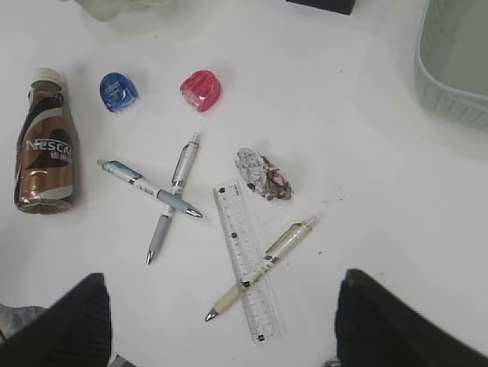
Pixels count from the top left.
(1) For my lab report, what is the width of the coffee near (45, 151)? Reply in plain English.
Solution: It's about 6.7 cm across.
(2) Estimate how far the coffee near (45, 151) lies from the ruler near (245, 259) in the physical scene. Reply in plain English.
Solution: About 24.1 cm.
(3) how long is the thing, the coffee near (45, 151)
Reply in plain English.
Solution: Roughly 17.1 cm.
